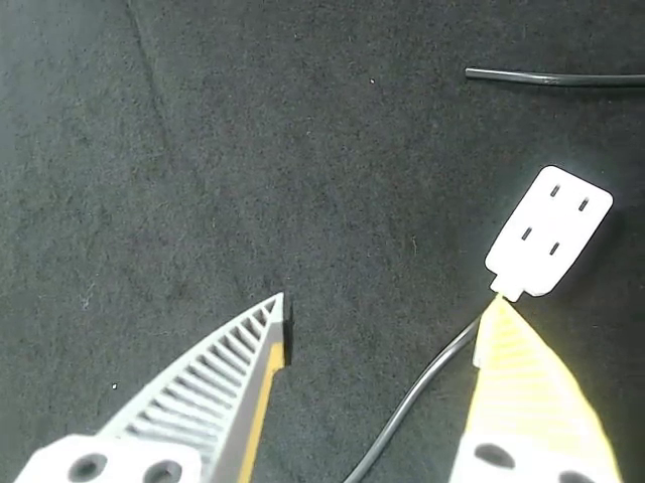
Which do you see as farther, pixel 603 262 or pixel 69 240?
pixel 69 240

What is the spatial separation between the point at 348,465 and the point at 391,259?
10.0 cm

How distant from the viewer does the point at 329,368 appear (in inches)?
9.01

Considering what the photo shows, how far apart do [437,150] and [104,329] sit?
213 millimetres

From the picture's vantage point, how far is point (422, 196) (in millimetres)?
230

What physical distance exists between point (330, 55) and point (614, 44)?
140mm

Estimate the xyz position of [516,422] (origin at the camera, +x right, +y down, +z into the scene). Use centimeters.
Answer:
(3.8, 3.5, 8.6)

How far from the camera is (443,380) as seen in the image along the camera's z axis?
0.698ft

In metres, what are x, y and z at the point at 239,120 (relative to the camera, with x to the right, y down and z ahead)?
(-0.042, -0.067, 0.268)

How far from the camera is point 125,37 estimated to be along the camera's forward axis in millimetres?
304

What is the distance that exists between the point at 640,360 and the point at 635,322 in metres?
0.016

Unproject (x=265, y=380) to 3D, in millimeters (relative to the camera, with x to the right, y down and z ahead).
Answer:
(-11, 34, 108)

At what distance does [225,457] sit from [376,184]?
17.7 centimetres

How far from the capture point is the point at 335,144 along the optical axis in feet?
0.815

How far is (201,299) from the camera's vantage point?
10.05 inches

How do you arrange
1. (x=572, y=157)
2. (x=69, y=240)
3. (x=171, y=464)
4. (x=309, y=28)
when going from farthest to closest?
(x=69, y=240) > (x=309, y=28) > (x=572, y=157) > (x=171, y=464)

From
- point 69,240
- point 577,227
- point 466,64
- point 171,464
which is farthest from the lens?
point 69,240

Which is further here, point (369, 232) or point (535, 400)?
point (369, 232)

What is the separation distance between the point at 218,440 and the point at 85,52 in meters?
0.311

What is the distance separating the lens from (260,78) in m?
0.269

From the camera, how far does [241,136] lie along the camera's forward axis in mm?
266

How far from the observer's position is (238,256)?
0.253 m

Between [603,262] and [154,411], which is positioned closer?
[154,411]
